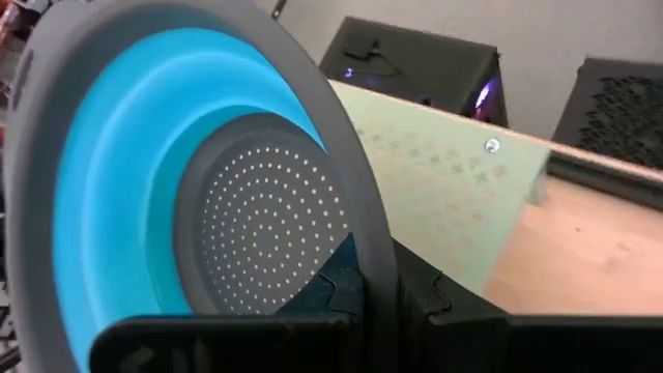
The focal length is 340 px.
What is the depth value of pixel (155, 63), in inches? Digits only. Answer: 5.5
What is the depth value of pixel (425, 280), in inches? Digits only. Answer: 2.8
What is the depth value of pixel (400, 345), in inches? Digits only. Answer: 2.9
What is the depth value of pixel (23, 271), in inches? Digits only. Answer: 6.0
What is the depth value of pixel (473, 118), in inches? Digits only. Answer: 31.7
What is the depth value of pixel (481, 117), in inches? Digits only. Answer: 33.0
